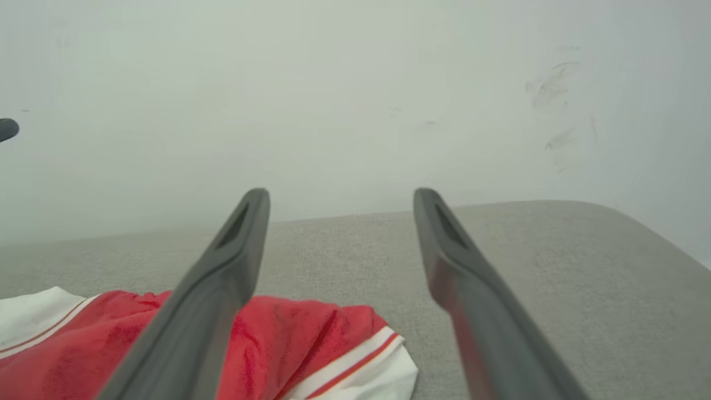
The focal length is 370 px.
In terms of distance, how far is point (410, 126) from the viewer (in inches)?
22.46

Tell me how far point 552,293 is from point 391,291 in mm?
132

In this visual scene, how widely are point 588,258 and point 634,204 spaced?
1.318 feet

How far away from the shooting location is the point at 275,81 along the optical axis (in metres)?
0.532

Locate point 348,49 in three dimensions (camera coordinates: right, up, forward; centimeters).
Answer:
(-1.1, 22.0, 51.8)

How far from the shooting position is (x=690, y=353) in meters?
0.252

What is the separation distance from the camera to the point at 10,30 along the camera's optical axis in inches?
19.07

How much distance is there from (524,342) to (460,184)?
1.879 ft

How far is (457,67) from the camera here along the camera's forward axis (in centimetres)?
53.6

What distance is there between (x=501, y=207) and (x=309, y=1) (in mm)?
377

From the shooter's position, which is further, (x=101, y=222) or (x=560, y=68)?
(x=101, y=222)

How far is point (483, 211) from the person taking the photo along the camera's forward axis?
1.486 feet

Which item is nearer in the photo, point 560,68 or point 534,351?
point 534,351

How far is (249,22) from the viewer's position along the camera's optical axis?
497 mm

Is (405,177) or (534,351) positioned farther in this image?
(405,177)

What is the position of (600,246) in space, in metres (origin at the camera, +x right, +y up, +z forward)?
(0.242, -0.045, 0.368)

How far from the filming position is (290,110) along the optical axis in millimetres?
551

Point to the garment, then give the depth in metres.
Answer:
(49, 378), 0.188 metres
